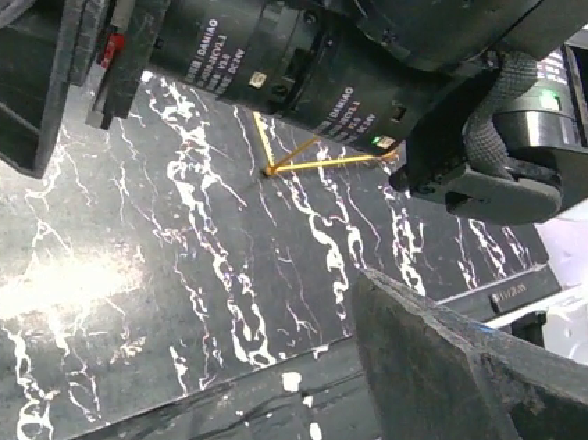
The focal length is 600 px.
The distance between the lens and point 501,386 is 3.6 inches.
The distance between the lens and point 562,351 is 22.7 inches.
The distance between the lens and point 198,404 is 20.4 inches.
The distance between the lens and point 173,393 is 19.9 inches.
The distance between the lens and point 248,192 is 24.7 inches.
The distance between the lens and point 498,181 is 9.4 inches.
